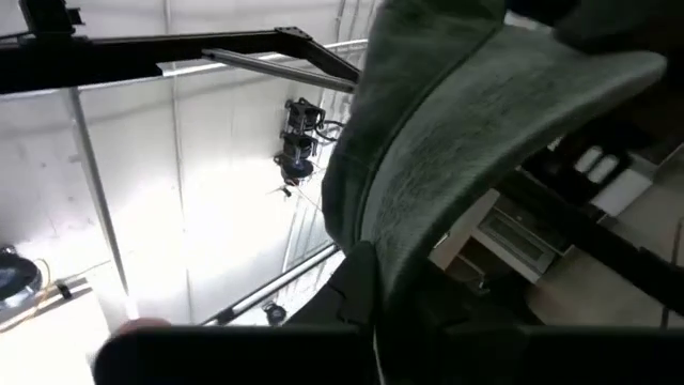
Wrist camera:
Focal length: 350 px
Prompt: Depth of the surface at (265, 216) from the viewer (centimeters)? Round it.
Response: 368 cm.

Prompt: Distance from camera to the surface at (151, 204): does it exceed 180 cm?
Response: Yes.

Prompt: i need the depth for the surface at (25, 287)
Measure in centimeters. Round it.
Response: 206 cm.

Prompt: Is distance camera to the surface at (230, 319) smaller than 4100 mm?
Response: Yes.

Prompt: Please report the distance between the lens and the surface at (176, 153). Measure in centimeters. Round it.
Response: 256 cm.

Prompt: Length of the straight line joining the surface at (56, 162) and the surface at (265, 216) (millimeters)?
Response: 1907 mm.

